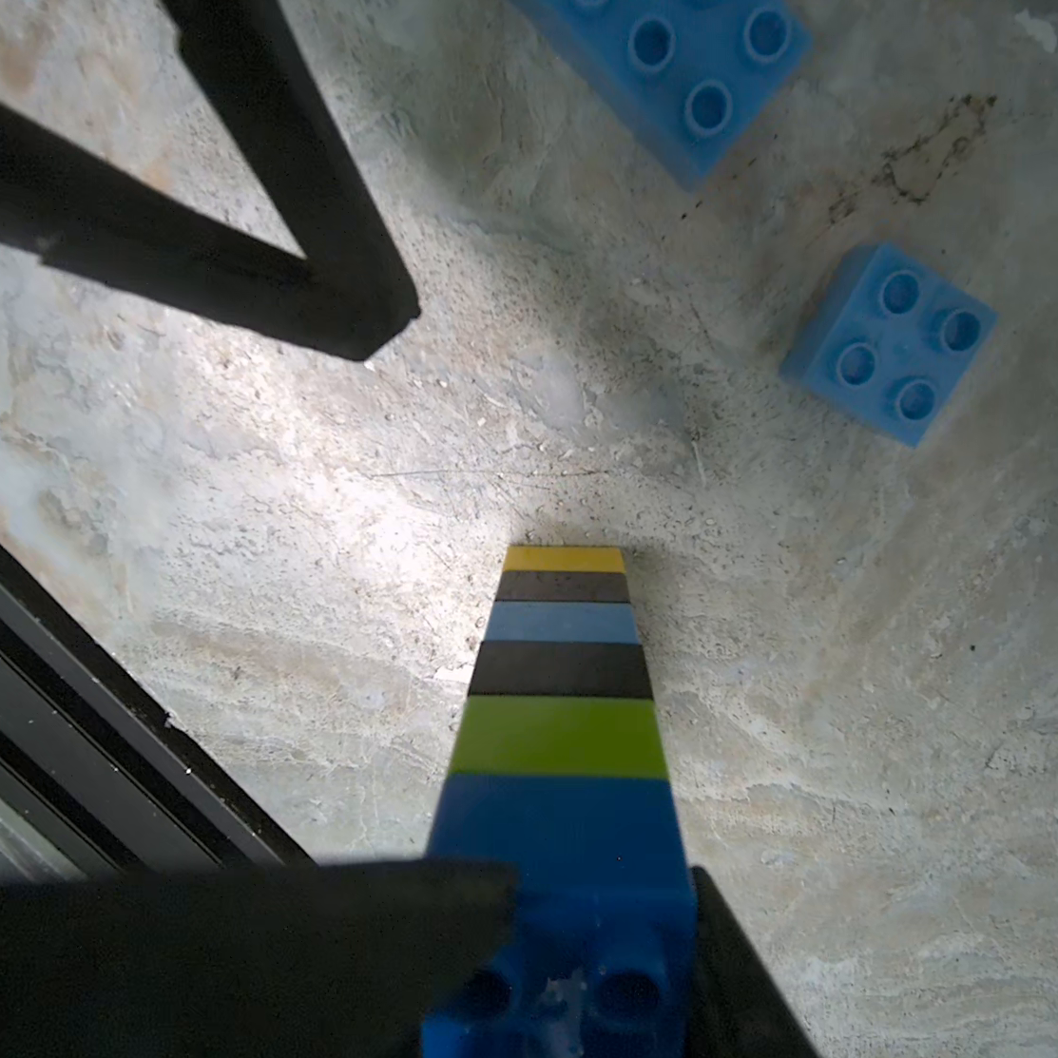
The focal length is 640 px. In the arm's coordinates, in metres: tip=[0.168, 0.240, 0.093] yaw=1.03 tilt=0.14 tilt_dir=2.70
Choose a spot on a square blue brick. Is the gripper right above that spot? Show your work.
Square blue brick: pixel (888, 345)
Going straight down, the gripper lands at: (543, 901)
Error right in the picture ≈ 0.076 m
Error up in the picture ≈ 0.071 m
Picture right, in the arm's axes = (cos(yaw), sin(yaw)) = (cos(1.03), sin(1.03)) = (0.515, 0.857)
Picture up, in the arm's axes = (-sin(yaw), cos(yaw)) = (-0.857, 0.515)
Move = error right · picture right + error up · picture up = 0.076 · (0.515, 0.857) + 0.071 · (-0.857, 0.515) = (-0.022, 0.102) m
Goal = tip + move = (0.168, 0.240) + (-0.022, 0.102) = (0.146, 0.342) m
Distance to move = √((-0.022)² + 0.102²) = 0.104 m
Lined up (within 0.02 m)? 0.104 ≥ 0.02, so no
